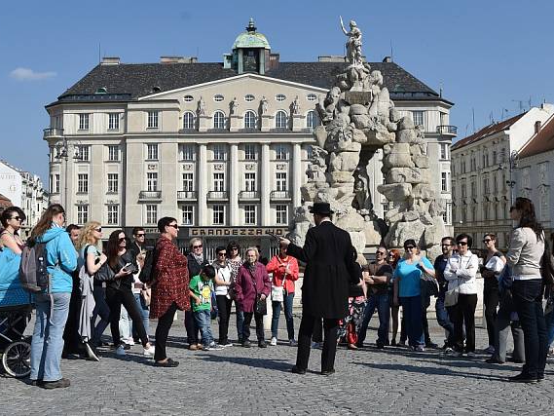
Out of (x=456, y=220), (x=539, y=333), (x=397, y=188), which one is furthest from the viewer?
(x=456, y=220)

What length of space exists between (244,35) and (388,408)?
2722 inches

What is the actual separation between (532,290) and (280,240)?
421 centimetres

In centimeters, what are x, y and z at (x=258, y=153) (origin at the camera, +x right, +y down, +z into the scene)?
(-175, -515, 6635)

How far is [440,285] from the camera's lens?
1118 centimetres

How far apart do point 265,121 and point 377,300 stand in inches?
2188

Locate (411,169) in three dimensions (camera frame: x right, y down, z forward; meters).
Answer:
(3.56, -1.03, 18.69)

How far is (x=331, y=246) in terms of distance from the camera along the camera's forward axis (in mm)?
8333

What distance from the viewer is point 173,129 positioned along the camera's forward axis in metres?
65.7

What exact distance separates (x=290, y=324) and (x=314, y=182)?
7485 millimetres

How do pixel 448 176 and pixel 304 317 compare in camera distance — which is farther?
pixel 448 176

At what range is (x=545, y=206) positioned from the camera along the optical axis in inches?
2331

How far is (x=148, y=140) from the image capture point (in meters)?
65.9

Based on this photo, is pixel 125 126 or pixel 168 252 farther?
pixel 125 126

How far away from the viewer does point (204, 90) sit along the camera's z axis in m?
66.8

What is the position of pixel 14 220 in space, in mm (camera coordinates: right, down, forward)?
(-3270, 157, 8687)

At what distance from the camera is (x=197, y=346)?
10.7m

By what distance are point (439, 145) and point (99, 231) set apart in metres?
60.2

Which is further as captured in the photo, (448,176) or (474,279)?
(448,176)

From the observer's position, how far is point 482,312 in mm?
15393

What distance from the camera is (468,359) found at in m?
9.73

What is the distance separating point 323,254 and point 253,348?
335 cm

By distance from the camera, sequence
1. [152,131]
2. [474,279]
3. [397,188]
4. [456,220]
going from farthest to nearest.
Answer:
1. [456,220]
2. [152,131]
3. [397,188]
4. [474,279]
